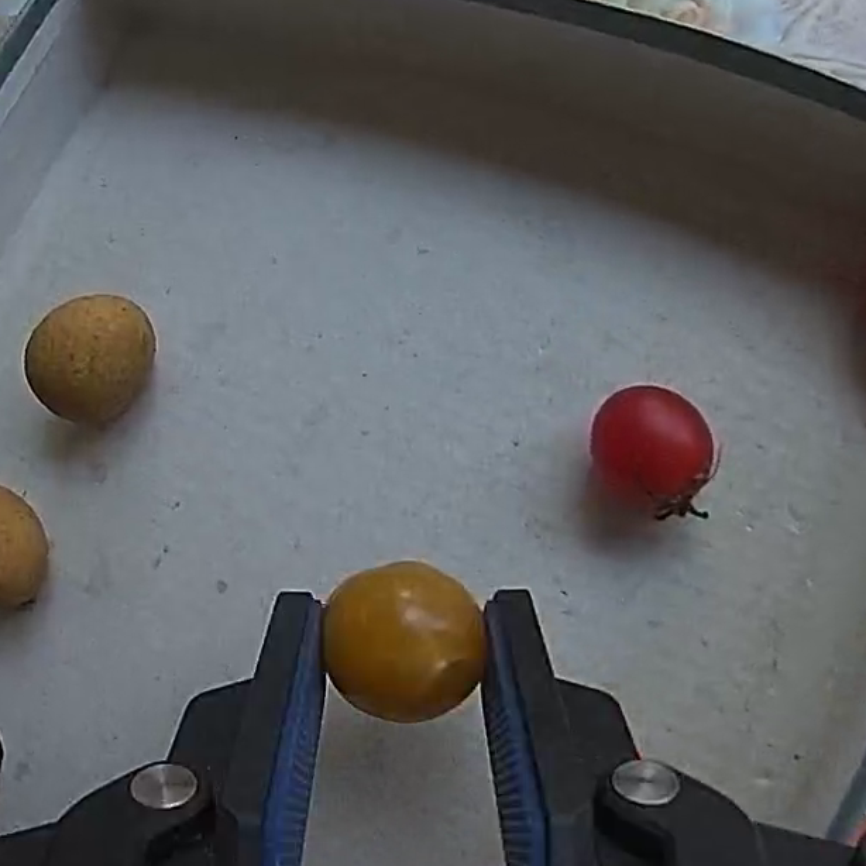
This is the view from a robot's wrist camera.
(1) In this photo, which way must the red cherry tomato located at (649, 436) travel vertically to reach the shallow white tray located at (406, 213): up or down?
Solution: up
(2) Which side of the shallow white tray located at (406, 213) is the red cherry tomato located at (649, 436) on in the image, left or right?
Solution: right
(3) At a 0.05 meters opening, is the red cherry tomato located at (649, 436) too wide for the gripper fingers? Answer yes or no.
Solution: no
